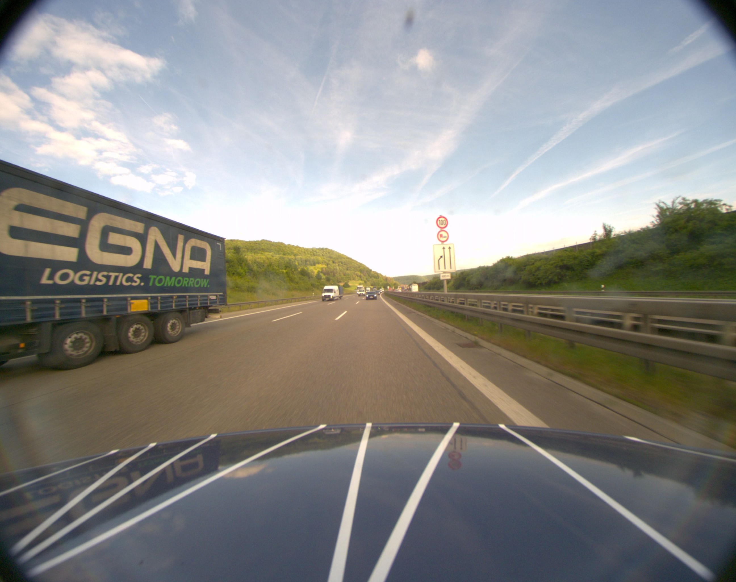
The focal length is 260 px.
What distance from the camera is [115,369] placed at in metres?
6.04

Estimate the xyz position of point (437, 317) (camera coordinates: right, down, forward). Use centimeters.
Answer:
(316, 109, 1196)

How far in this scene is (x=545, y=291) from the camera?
36.3 meters

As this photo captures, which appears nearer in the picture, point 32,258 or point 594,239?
point 32,258

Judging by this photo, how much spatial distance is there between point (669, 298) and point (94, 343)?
31.3 metres

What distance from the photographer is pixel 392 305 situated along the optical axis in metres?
26.6

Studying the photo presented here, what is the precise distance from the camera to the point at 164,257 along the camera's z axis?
803 cm

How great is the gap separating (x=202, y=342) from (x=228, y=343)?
1.19 metres

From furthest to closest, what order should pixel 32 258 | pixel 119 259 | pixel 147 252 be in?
pixel 147 252, pixel 119 259, pixel 32 258

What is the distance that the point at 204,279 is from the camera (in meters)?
9.95

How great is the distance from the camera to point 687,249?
24.0 metres

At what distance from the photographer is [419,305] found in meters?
19.8

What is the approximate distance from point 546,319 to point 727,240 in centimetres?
2739

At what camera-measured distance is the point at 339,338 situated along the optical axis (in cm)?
914

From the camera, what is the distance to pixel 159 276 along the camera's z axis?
7.85 m

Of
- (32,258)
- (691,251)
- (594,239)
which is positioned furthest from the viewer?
(594,239)

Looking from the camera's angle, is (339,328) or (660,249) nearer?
(339,328)

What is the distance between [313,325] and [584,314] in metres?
10.6

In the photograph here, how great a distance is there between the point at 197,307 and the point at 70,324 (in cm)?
399

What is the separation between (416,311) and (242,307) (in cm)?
2206

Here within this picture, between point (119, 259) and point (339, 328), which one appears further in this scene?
point (339, 328)

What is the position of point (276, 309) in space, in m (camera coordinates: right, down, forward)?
(-9.00, 1.51, 25.18)

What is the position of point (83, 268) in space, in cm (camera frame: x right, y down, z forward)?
(-639, -56, 577)
